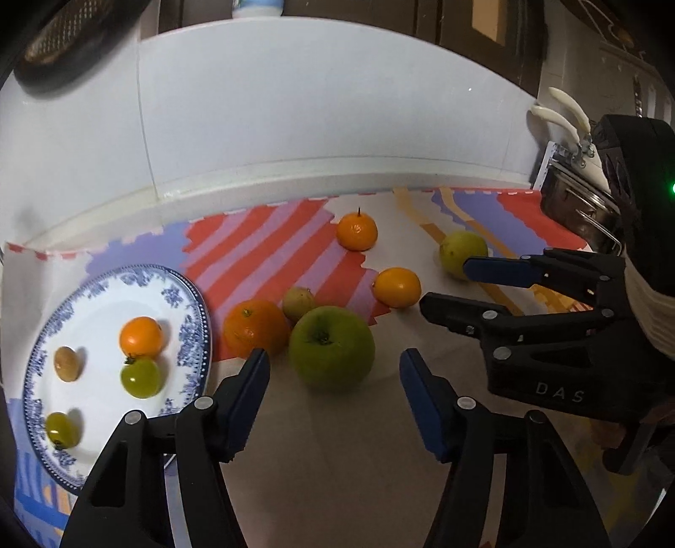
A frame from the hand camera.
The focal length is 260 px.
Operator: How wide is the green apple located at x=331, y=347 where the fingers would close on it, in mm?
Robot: Just about 48 mm.
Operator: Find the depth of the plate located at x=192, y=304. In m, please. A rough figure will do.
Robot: Estimated at 0.18 m.
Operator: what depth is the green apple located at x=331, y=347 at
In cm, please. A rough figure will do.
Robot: Looks like 13 cm.
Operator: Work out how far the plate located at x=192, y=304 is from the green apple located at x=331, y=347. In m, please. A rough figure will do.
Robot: Looks like 0.12 m.
